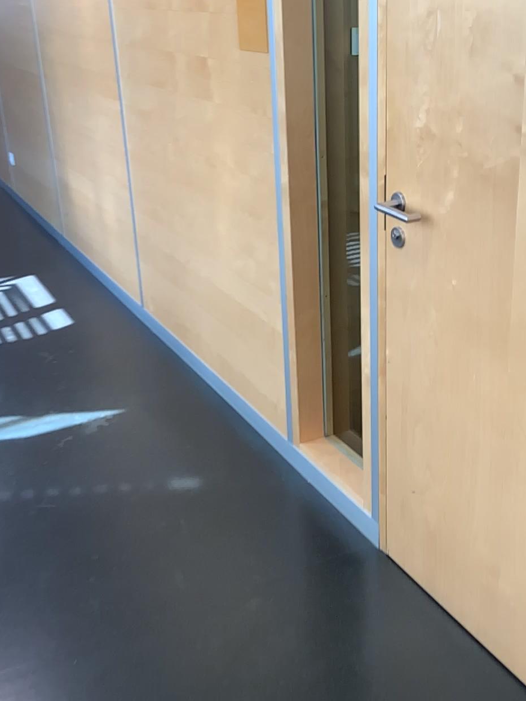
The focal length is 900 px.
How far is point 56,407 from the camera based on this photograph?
3576 mm

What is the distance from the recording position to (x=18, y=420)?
3.49 meters

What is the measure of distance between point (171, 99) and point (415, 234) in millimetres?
1651

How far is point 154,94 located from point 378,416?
183 centimetres

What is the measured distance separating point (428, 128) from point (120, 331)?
266 cm

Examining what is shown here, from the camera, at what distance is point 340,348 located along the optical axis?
121 inches

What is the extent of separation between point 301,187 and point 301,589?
1.16 metres

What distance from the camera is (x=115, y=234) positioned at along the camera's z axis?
458cm

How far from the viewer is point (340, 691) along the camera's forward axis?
211 cm

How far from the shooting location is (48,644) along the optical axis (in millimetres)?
2310

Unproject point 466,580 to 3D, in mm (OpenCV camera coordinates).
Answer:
(502, 568, 2235)

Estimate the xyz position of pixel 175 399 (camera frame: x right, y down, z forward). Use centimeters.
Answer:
(-35, 19, 361)

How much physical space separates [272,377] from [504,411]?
1.28 m

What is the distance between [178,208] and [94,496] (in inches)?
48.5

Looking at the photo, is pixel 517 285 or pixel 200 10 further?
pixel 200 10

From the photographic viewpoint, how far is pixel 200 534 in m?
2.72

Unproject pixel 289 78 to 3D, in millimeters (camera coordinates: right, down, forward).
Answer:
(76, -793, 2602)

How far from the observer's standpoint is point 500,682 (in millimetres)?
2114

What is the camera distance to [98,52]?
4250 millimetres
